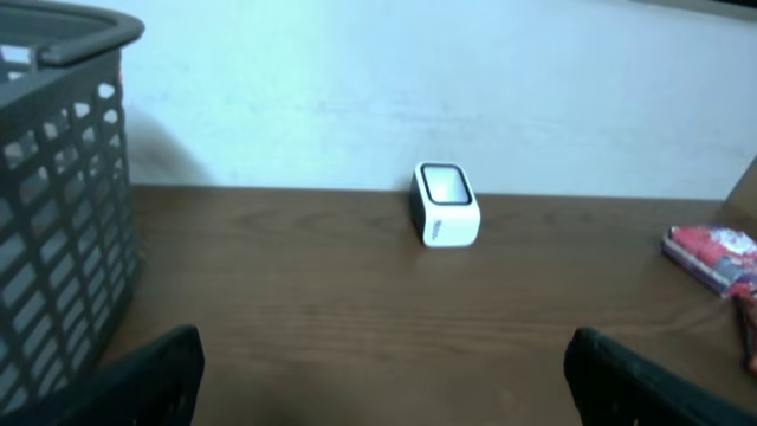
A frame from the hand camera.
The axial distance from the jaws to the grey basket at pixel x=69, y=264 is 15.7 cm.
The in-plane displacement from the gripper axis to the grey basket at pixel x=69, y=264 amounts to 22.4 cm to the left and 8.0 cm down.
